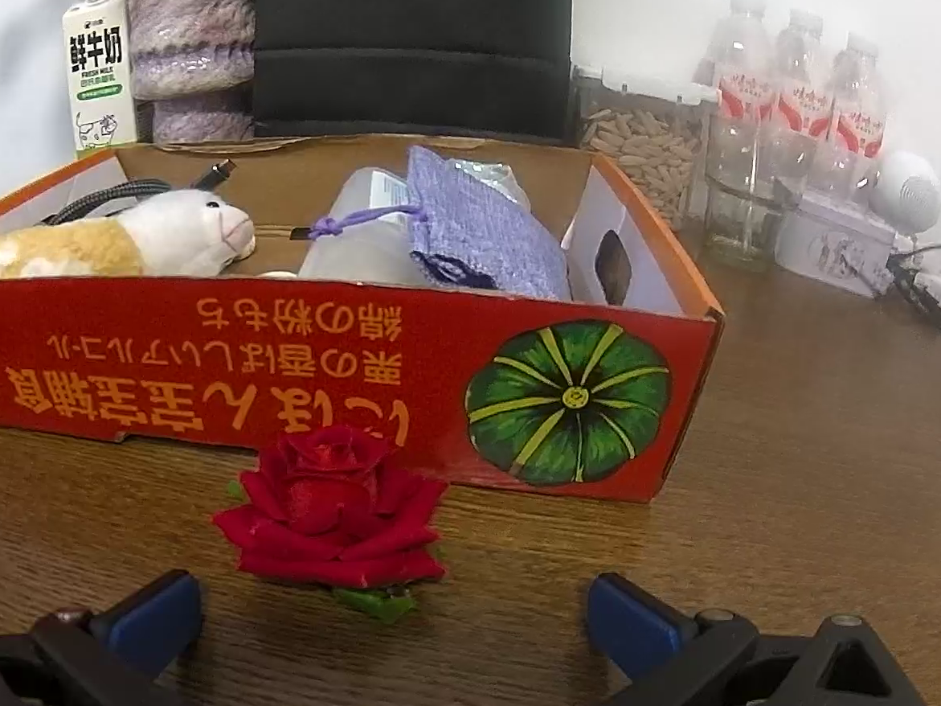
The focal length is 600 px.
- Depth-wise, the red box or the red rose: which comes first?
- The red rose
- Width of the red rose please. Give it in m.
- About 0.051 meters
